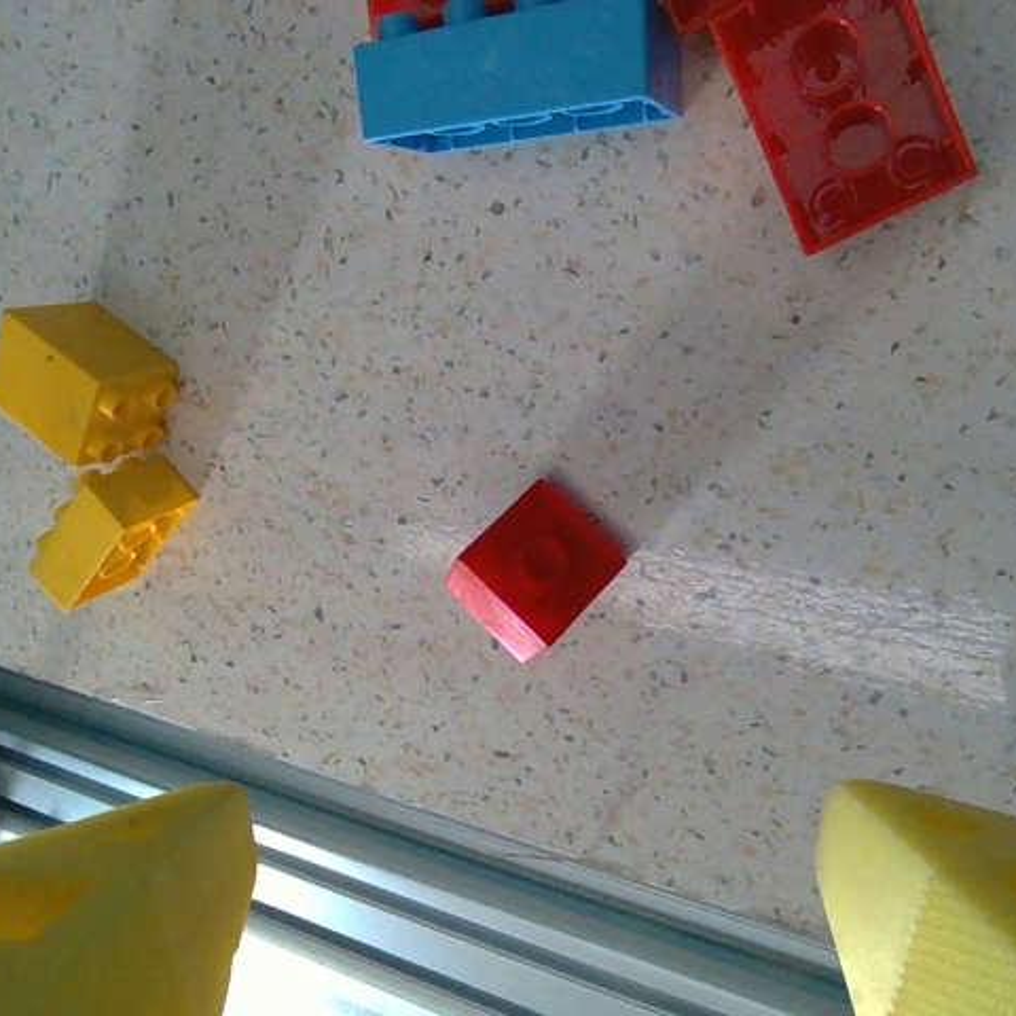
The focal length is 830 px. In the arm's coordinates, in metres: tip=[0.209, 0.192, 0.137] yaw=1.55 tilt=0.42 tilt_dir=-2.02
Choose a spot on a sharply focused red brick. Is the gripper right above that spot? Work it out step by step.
Sharply focused red brick: pixel (536, 568)
Where the gripper would land: (725, 517)
Offset right in the image ≈ -0.044 m
Offset up in the image ≈ -0.013 m
Image right, in the arm's axes = (cos(yaw), sin(yaw)) = (cos(1.55), sin(1.55)) = (0.021, 1.000)
Image up, in the arm's axes = (-sin(yaw), cos(yaw)) = (-1.000, 0.021)
Move = offset right × image right + offset up × image up = -0.044 × (0.021, 1.000) + (-0.013) × (-1.000, 0.021) = (0.012, -0.044) m
New position = tip + move = (0.209, 0.192) + (0.012, -0.044) = (0.221, 0.148) m
Distance to move = √(0.012² + (-0.044)²) = 0.046 m
Lined up (within 0.02 m)? 0.046 ≥ 0.02, so no
